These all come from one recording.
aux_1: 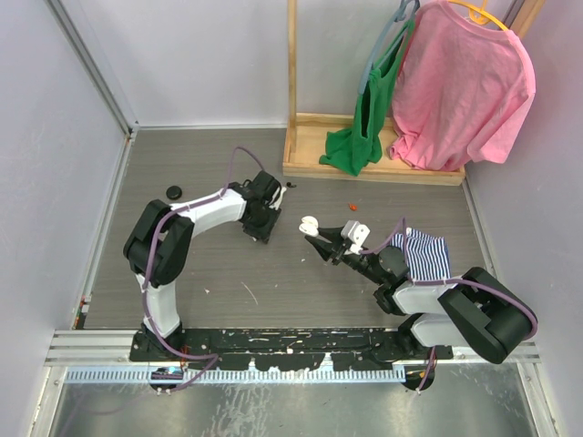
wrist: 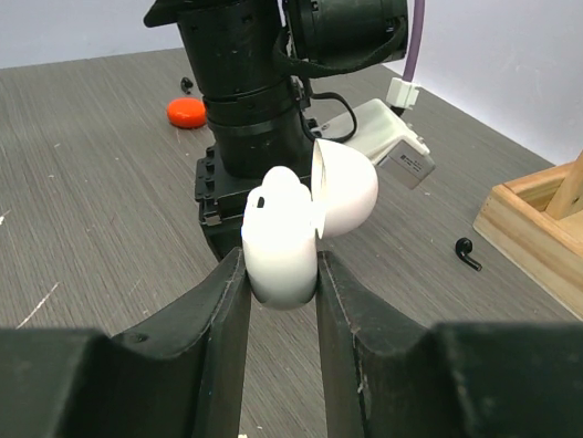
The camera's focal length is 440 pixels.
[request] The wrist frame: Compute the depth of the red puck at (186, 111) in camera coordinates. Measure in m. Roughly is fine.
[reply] ~0.51m
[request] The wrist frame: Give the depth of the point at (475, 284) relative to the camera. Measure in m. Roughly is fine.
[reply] ~0.38m
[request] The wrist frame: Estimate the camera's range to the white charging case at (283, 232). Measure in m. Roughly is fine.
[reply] ~0.11m
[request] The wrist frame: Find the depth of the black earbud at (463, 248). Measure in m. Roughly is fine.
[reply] ~0.40m
